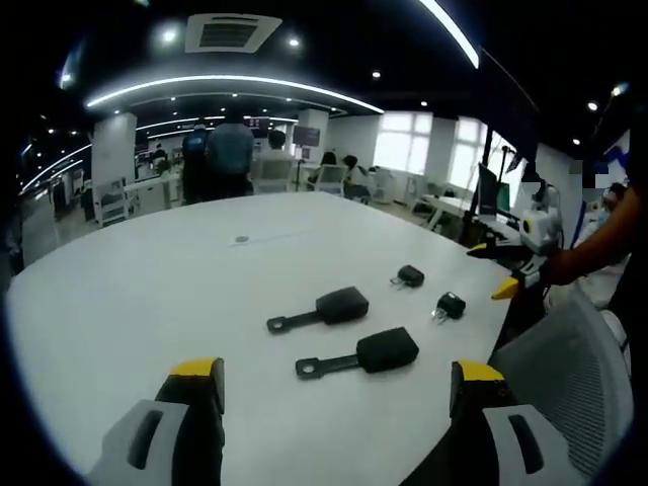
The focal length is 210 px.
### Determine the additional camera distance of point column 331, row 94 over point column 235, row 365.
3.589 metres

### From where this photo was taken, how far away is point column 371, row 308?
0.365 metres

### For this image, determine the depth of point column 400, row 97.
3.595 metres

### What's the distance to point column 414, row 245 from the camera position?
0.660 metres

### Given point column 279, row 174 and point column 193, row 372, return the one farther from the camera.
point column 279, row 174

